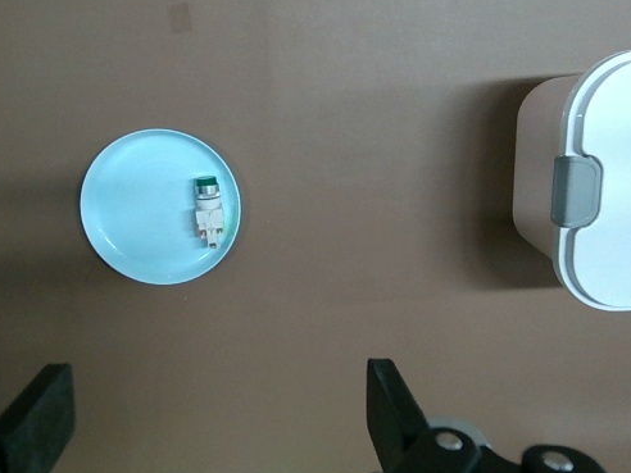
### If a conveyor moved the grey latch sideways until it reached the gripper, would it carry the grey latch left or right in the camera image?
left

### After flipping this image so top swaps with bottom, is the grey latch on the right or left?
right

